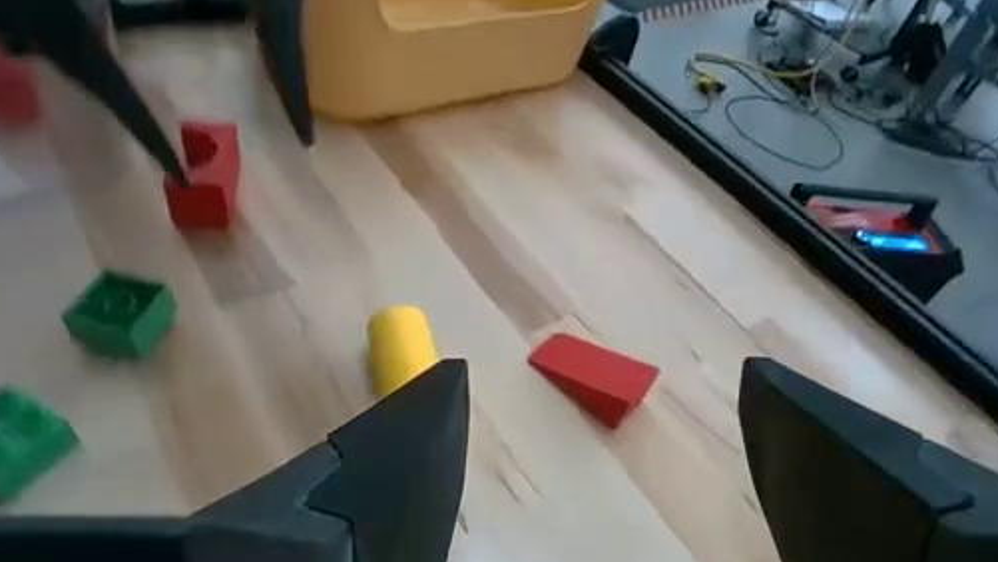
(1) To line the red block located at column 206, row 154 up vertically with the cylinder located at column 397, row 339 in the picture, must the red block located at column 206, row 154 slide to the left?
Solution: No
(2) Which would a vertical shutter slit moving right-to-left across the frame expose last, the cylinder located at column 397, row 339 or the red block located at column 206, row 154?
Solution: The red block
